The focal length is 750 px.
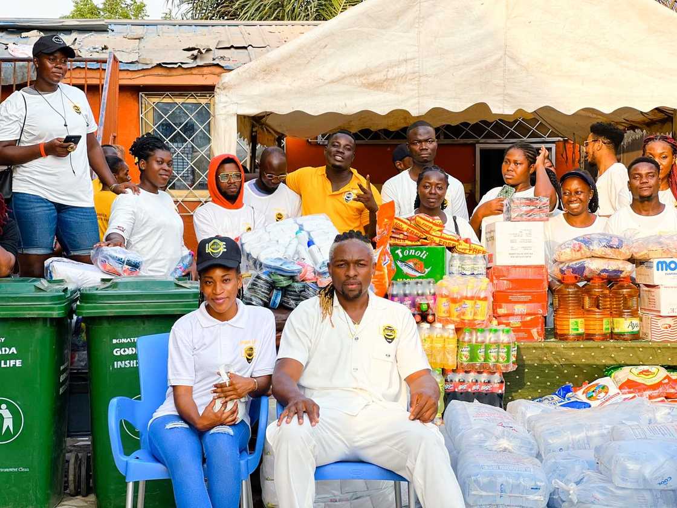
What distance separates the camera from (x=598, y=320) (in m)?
5.19

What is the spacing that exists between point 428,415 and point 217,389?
37.1 inches

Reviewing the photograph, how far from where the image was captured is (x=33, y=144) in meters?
4.93

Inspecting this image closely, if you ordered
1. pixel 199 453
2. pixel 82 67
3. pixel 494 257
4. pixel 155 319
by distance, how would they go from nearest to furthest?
pixel 199 453 < pixel 155 319 < pixel 494 257 < pixel 82 67

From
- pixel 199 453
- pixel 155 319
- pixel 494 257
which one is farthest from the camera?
pixel 494 257

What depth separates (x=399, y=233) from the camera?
4.94 m

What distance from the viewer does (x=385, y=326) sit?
11.8 feet

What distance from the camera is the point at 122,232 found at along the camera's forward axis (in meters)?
4.63

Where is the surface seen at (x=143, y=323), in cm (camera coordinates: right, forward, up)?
(-100, 384, -36)

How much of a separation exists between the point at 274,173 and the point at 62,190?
154cm

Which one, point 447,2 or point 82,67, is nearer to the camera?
point 447,2

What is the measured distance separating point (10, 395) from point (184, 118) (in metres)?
5.90

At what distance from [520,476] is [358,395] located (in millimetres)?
872

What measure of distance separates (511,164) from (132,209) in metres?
2.90

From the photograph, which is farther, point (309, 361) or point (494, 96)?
point (494, 96)

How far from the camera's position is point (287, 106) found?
598 centimetres

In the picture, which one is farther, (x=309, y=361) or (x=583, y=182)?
(x=583, y=182)

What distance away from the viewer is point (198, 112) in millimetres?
9094

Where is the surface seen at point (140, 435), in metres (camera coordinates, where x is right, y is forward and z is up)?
(-0.94, 3.55, -0.86)

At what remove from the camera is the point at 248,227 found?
16.9ft

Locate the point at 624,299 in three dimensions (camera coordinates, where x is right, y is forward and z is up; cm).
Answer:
(200, 521, -31)

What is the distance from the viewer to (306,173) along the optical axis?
5.86 meters

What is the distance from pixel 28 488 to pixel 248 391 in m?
1.32
